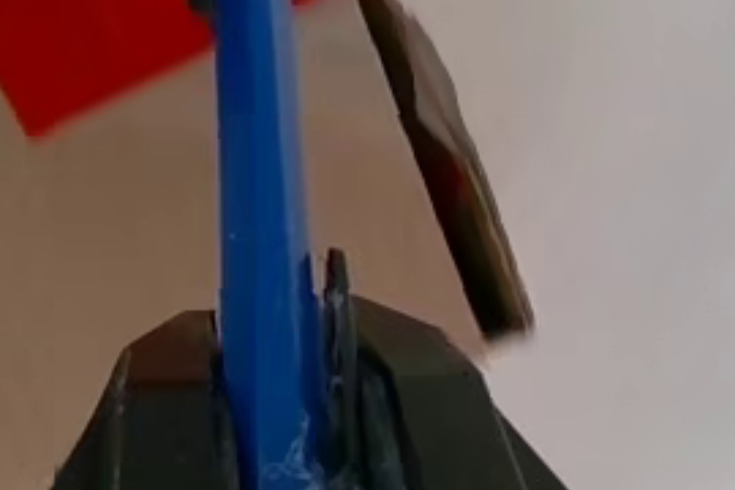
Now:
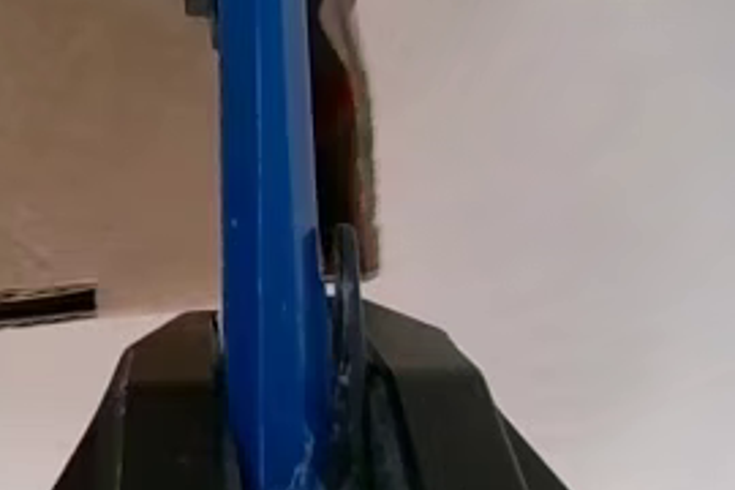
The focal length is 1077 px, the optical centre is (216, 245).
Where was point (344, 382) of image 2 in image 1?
on the gripper
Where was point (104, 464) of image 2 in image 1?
on the gripper
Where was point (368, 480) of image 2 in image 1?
on the gripper
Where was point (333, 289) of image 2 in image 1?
on the gripper
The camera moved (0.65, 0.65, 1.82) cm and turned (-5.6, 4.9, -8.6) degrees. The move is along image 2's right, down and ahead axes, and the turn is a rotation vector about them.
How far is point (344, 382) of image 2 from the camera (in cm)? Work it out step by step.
Same point in image 1: it moves with the camera, so can't triangulate
Depth by eye ~ 7.6 cm
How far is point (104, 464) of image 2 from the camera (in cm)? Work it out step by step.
Same point in image 1: it moves with the camera, so can't triangulate
Depth by eye ~ 7.1 cm
